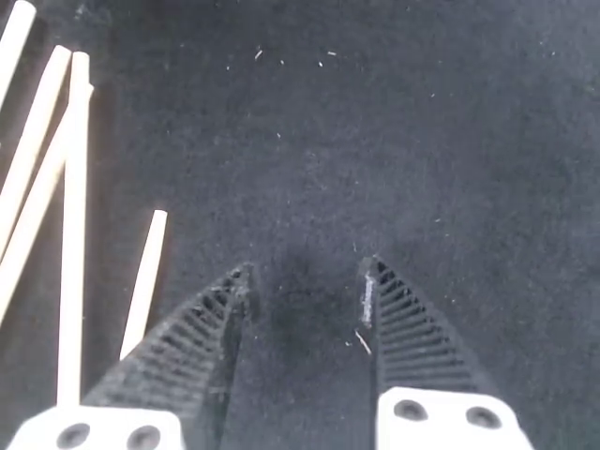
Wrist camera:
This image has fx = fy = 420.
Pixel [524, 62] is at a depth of 162 millimetres.
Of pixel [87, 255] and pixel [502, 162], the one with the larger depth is pixel [502, 162].
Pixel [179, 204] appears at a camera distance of 141 millimetres.
